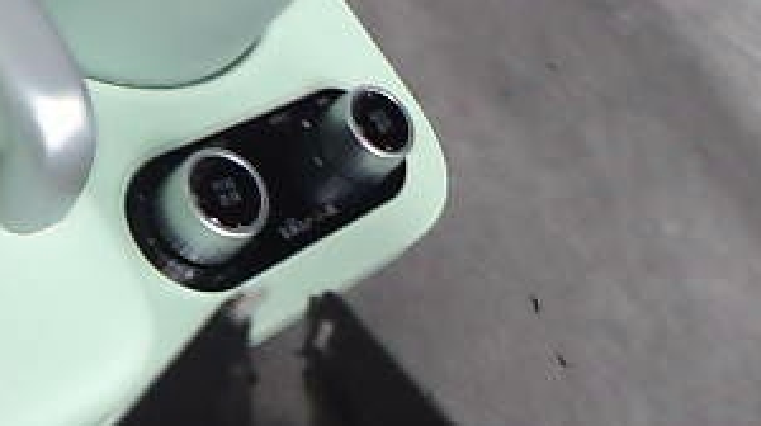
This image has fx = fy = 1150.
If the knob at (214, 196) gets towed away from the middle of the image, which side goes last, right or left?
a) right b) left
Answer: a
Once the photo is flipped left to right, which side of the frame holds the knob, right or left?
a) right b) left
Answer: a
